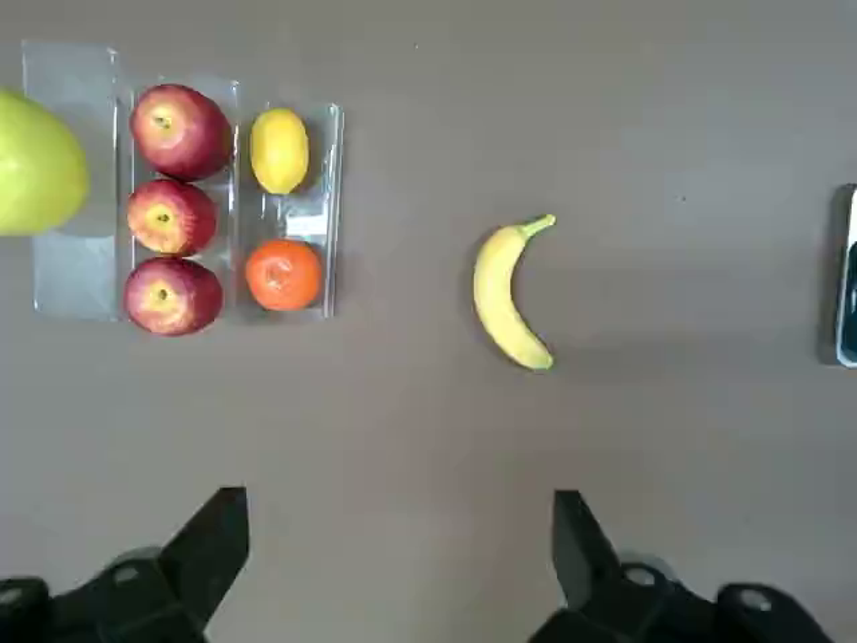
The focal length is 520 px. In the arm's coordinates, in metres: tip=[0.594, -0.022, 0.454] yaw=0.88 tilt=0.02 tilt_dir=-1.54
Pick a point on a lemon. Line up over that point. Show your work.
Lemon: at (277, 134)
Spot straight below the gripper: (435, 318)
Gap right in the picture ~ -0.151 m
Gap up in the picture ~ 0.189 m
Picture right, in the arm's axes = (cos(yaw), sin(yaw)) = (cos(0.88), sin(0.88)) = (0.637, 0.771)
Picture up, in the arm's axes = (-sin(yaw), cos(yaw)) = (-0.771, 0.637)
Move = gap right * picture right + gap up * picture up = -0.151 * (0.637, 0.771) + 0.189 * (-0.771, 0.637) = (-0.242, 0.004) m
Target = tip + move = (0.594, -0.022) + (-0.242, 0.004) = (0.352, -0.018) m
Distance to move = sqrt((-0.242)**2 + 0.004**2) = 0.242 m
Lined up before the move (within 0.02 m)? 0.242 >= 0.02, so no
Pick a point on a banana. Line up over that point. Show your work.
Banana: at (498, 314)
Spot straight below the gripper: (435, 318)
Gap right in the picture ~ 0.070 m
Gap up in the picture ~ 0.007 m
Picture right, in the arm's axes = (cos(yaw), sin(yaw)) = (cos(0.88), sin(0.88)) = (0.637, 0.771)
Picture up, in the arm's axes = (-sin(yaw), cos(yaw)) = (-0.771, 0.637)
Move = gap right * picture right + gap up * picture up = 0.070 * (0.637, 0.771) + 0.007 * (-0.771, 0.637) = (0.039, 0.058) m
Target = tip + move = (0.594, -0.022) + (0.039, 0.058) = (0.633, 0.036) m
Distance to move = sqrt(0.039**2 + 0.058**2) = 0.070 m
Lined up before the move (within 0.02 m)? 0.070 >= 0.02, so no
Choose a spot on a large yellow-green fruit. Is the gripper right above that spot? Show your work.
Large yellow-green fruit: at (43, 160)
Spot straight below the gripper: (435, 318)
Gap right in the picture ~ -0.285 m
Gap up in the picture ~ 0.144 m
Picture right, in the arm's axes = (cos(yaw), sin(yaw)) = (cos(0.88), sin(0.88)) = (0.637, 0.771)
Picture up, in the arm's axes = (-sin(yaw), cos(yaw)) = (-0.771, 0.637)
Move = gap right * picture right + gap up * picture up = -0.285 * (0.637, 0.771) + 0.144 * (-0.771, 0.637) = (-0.293, -0.128) m
Target = tip + move = (0.594, -0.022) + (-0.293, -0.128) = (0.301, -0.150) m
Distance to move = sqrt((-0.293)**2 + (-0.128)**2) = 0.320 m
Lined up (within 0.02 m)? 0.320 >= 0.02, so no
